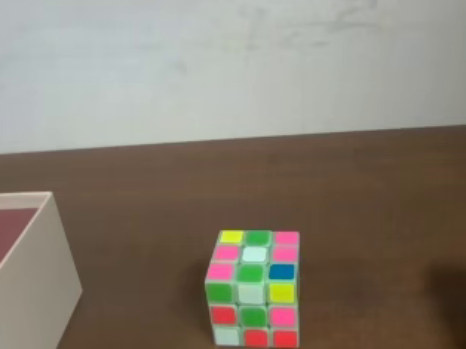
(1) For a two-finger grasp, how wide is the cube @ <253, 276>, in meters? No need to be exact.
Solution: 0.06 meters.
